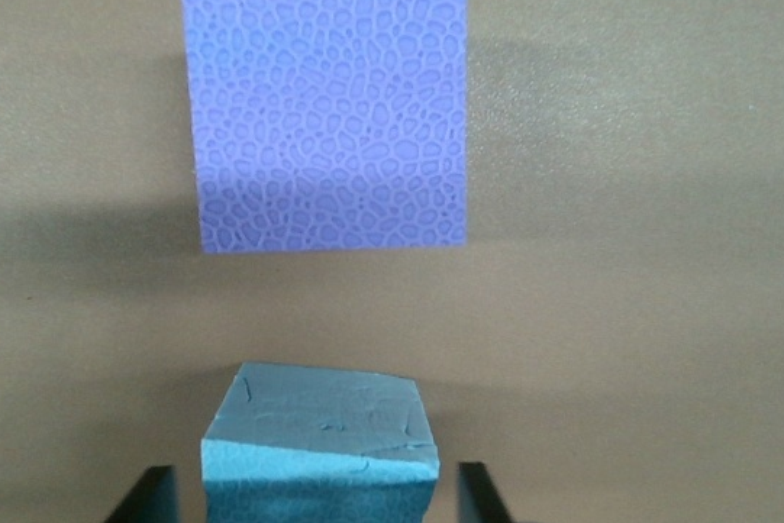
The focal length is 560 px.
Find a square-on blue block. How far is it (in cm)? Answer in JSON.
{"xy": [328, 68], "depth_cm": 11.1}
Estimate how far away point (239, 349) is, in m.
0.18
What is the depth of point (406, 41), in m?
0.11
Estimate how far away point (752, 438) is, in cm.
19.6
